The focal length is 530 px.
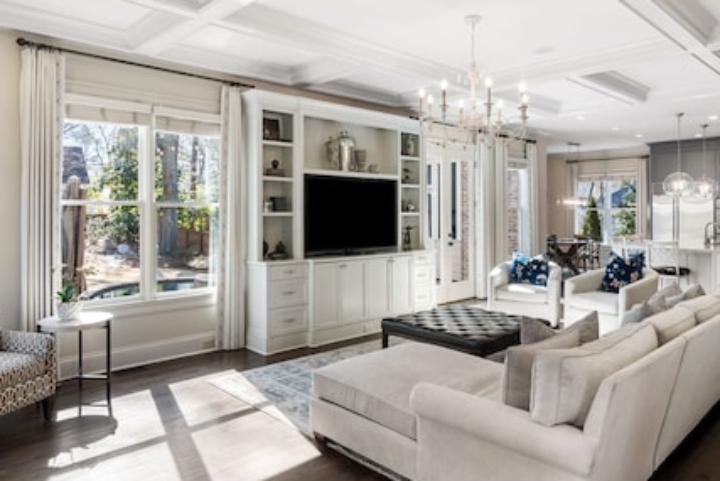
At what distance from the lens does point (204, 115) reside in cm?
519

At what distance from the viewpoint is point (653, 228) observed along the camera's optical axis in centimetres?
1026

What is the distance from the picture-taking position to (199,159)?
17.4ft

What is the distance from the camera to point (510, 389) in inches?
91.5

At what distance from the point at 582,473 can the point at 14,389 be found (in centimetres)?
328

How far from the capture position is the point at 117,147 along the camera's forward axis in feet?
15.8

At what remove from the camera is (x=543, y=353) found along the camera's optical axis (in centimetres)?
213

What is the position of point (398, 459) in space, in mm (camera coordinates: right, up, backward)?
(204, -1114, -2753)

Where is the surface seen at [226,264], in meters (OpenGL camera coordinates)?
(-1.32, -0.23, -5.36)

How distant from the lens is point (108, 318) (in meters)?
3.99

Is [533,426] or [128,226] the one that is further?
[128,226]

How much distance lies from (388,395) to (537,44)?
3352 mm

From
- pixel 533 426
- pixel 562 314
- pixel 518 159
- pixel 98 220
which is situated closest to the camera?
pixel 533 426

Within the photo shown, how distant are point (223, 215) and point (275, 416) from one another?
2.30m

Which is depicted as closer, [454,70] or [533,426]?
[533,426]

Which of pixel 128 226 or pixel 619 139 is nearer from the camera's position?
pixel 128 226

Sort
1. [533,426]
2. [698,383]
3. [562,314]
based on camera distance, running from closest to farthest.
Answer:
[533,426] → [698,383] → [562,314]

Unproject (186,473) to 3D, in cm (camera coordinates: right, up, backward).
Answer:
(-94, -126, -299)

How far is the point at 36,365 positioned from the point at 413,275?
4128 millimetres

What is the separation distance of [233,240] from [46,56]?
2219mm

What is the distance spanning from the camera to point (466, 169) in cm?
818

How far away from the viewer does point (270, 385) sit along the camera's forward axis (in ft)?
14.2

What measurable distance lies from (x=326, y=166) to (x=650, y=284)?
3.78 meters
